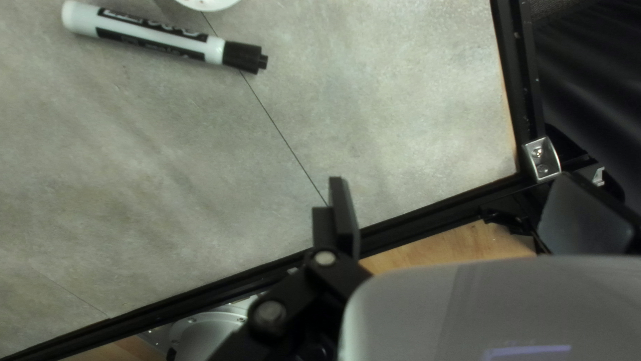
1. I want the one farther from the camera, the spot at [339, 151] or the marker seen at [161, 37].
the spot at [339, 151]
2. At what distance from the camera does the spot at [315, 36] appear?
229 mm
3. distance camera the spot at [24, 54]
221 mm
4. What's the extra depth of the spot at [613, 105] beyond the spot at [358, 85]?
55 mm
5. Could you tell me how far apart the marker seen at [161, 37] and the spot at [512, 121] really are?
252 mm
